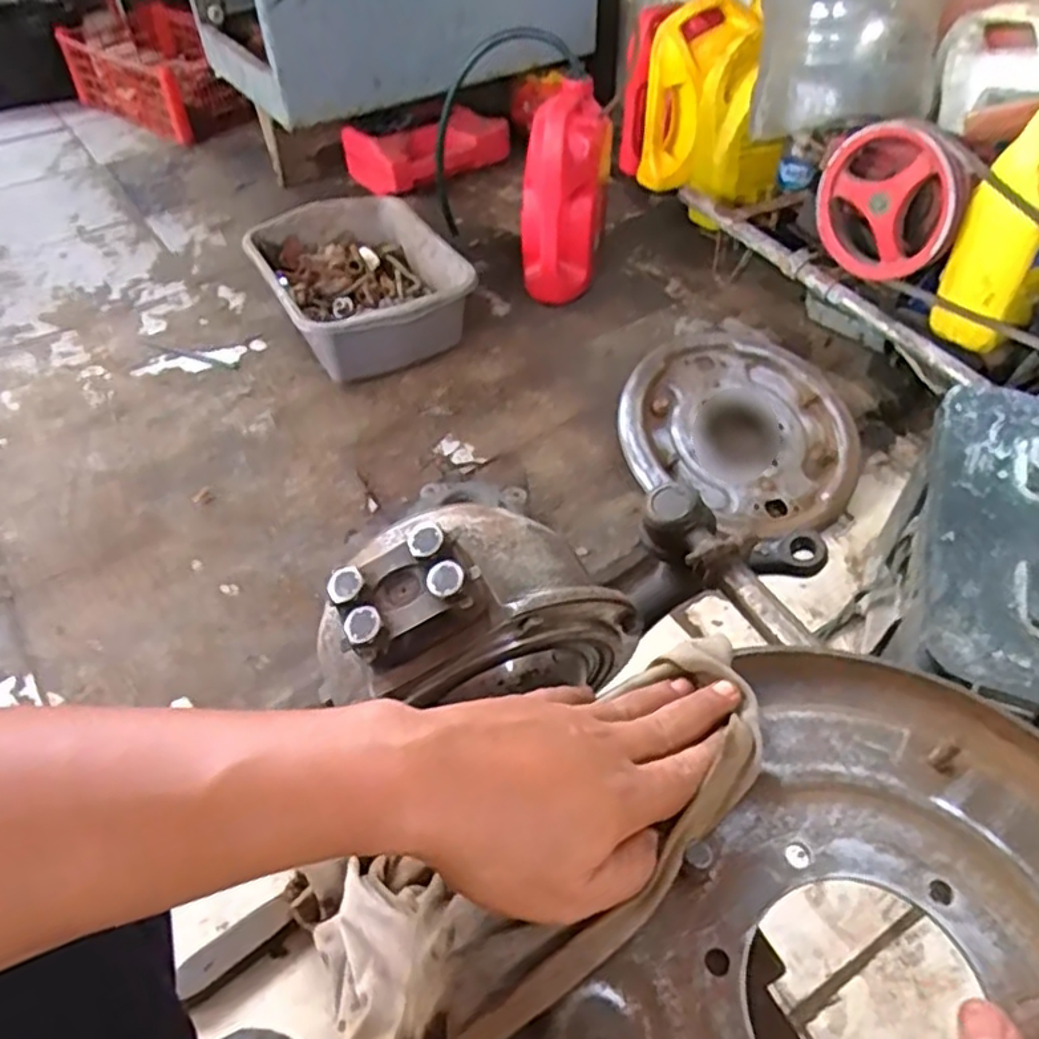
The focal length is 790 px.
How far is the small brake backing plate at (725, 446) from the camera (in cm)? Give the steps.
Edge pixels: (617, 434), (859, 434)
Real size ≈ 29.9 cm
Apparent size = 859 - 617 = 242 px
Distance from the camera = focal length * real size / apparent size = 790 * 29.9 / 242 = 97.6 cm
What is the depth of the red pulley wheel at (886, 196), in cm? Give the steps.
Edge pixels: (894, 119), (894, 280)
Real size ≈ 20.2 cm
Apparent size = 280 - 119 = 161 px
Distance from the camera = focal length * real size / apparent size = 790 * 20.2 / 161 = 99.1 cm
